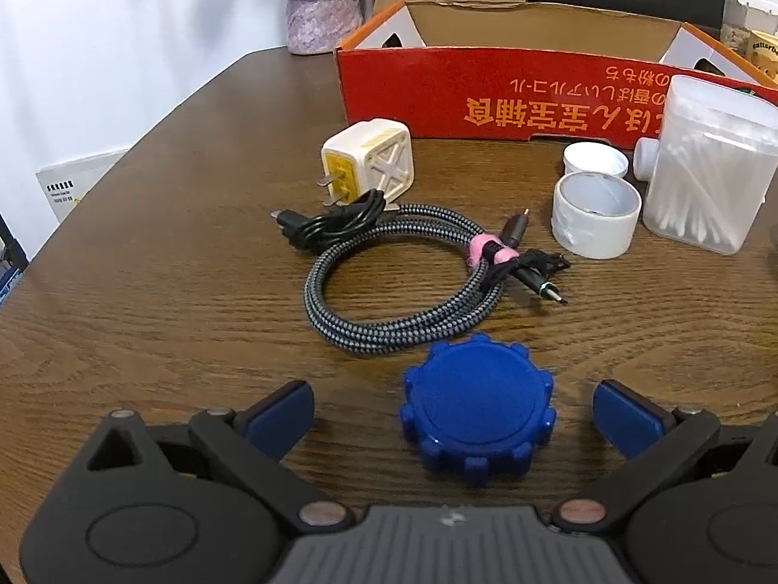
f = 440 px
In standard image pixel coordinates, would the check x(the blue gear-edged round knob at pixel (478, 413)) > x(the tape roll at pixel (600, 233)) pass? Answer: No.
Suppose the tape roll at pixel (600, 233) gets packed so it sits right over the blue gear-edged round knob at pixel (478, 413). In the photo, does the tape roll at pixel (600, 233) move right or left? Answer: Left.
